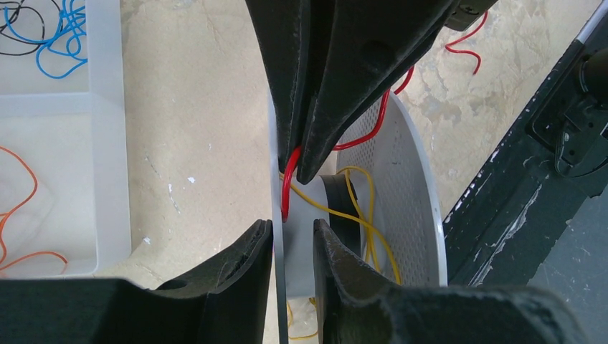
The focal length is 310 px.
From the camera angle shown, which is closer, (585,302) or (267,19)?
(267,19)

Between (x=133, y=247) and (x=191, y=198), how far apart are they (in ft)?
0.24

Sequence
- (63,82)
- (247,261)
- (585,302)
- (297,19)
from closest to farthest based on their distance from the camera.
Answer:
1. (297,19)
2. (247,261)
3. (63,82)
4. (585,302)

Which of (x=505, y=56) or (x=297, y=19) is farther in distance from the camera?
(x=505, y=56)

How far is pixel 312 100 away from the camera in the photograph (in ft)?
0.31

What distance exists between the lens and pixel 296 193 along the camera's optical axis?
0.19 meters

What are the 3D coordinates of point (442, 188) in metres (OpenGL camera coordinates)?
(0.145, -0.014, -0.332)

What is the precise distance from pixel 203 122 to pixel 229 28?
10.3cm

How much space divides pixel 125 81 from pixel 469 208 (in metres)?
0.38

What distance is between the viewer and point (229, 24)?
31.7 centimetres

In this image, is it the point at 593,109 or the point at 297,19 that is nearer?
the point at 297,19

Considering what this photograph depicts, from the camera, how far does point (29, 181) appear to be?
0.28 meters

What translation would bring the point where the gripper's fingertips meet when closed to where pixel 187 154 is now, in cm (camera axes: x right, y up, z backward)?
(-11.2, 4.5, -15.6)

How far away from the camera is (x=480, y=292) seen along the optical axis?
0.108ft

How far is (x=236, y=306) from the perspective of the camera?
2.99 inches

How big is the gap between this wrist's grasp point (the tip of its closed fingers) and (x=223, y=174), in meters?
0.18

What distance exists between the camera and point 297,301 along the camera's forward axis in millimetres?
307

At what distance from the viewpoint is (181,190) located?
0.989 ft

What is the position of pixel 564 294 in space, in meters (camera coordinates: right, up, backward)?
(0.277, -0.130, -0.329)

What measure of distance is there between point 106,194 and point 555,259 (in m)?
0.45

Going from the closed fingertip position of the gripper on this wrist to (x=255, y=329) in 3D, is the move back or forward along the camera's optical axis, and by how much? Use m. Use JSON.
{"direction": "back", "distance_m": 0.044}

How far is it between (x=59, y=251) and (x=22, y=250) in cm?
3.1

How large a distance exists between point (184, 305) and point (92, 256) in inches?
12.15

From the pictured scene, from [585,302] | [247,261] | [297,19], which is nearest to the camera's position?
[297,19]

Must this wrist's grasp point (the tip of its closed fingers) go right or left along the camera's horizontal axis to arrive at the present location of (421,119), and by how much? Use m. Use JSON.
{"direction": "right", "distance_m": 0.131}

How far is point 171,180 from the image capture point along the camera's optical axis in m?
0.30

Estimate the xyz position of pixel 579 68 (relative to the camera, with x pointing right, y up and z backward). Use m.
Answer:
(0.302, 0.119, -0.339)
